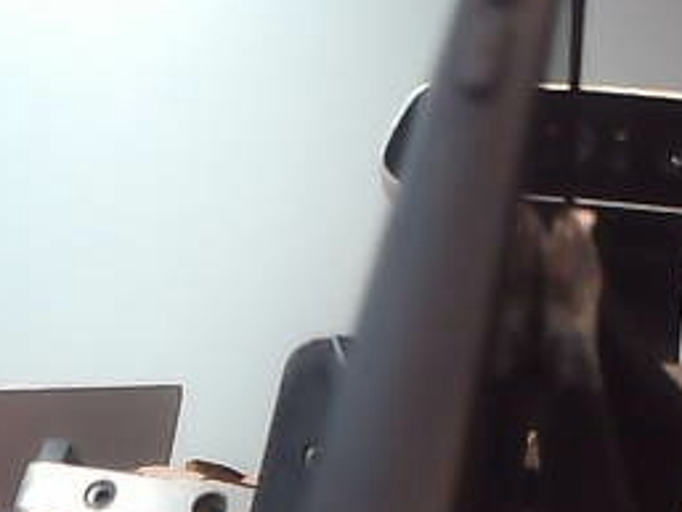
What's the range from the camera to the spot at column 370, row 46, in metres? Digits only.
2.04
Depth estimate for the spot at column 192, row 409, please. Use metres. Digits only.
2.06
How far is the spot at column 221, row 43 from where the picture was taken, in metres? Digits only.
2.11
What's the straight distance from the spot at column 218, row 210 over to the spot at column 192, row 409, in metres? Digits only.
0.34
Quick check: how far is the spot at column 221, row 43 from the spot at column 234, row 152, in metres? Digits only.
0.20
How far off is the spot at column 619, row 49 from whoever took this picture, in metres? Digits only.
1.94
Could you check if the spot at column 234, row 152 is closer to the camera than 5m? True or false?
true
